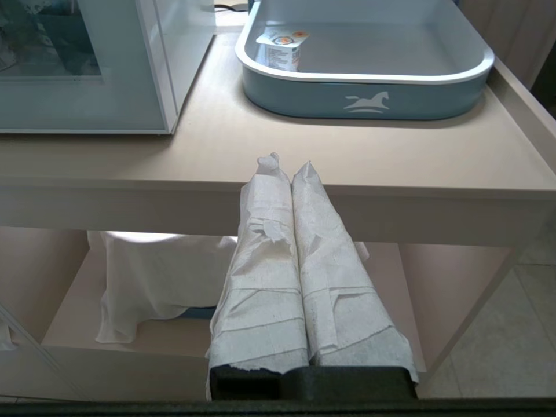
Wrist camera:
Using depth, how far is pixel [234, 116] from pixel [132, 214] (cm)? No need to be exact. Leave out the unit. 18
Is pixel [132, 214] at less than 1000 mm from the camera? yes
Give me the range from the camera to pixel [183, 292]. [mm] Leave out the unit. 744
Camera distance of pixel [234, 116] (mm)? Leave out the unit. 494
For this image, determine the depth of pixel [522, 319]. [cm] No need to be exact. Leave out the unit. 129
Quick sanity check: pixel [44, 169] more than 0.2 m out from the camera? yes
